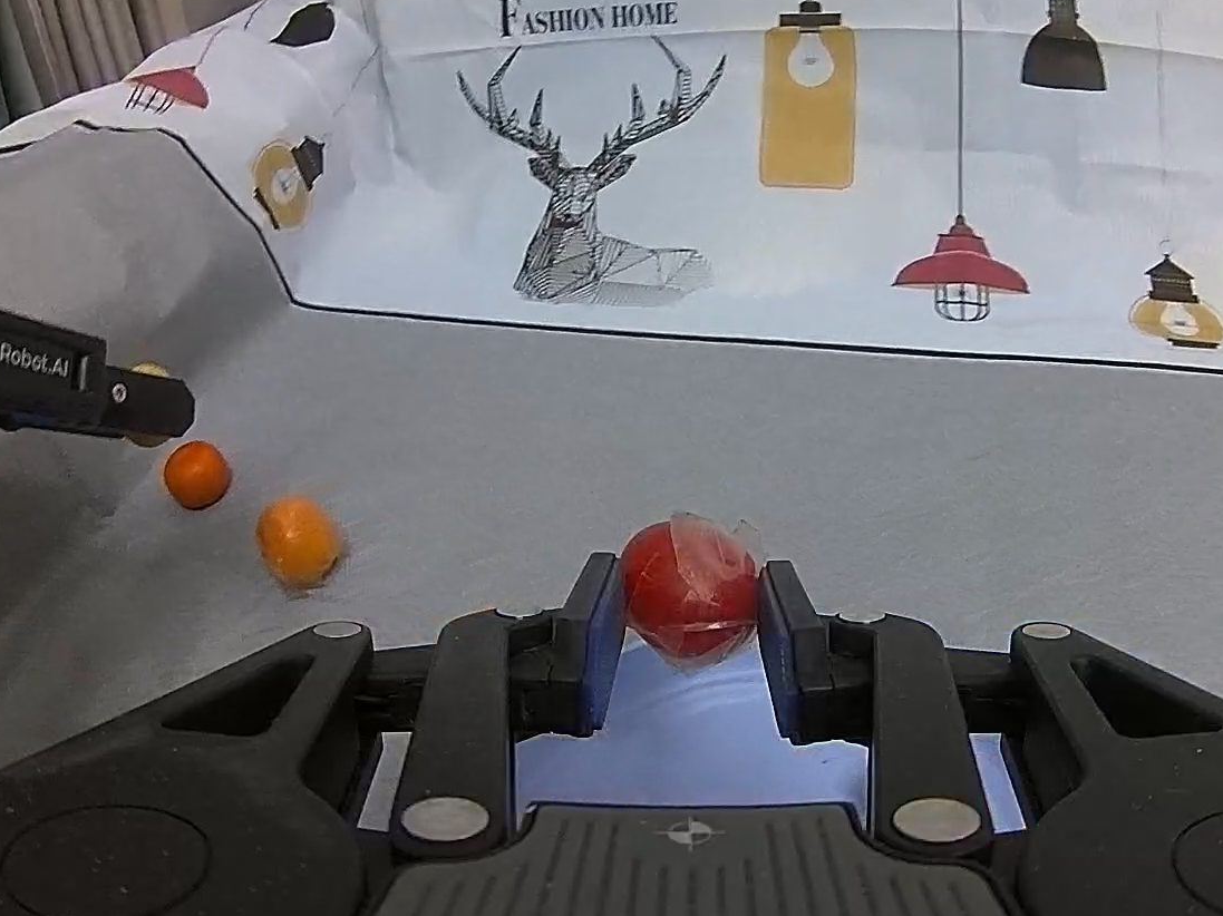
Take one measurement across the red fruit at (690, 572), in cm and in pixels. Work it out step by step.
Real size ≈ 2.6 cm
Opposite edges: (685, 515), (698, 663)
Size in the image = √((698 - 685)² + (663 - 515)²) = 149 px
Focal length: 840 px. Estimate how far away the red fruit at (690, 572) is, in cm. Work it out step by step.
Depth = focal length · real size / size in the image = 840 · 2.6 / 149 = 14.7 cm
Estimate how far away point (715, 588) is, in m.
0.13
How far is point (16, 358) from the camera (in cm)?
14.4
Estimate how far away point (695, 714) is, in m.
0.28
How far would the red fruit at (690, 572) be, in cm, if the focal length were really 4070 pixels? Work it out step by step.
Depth = focal length · real size / size in the image = 4070 · 2.6 / 149 = 71.0 cm
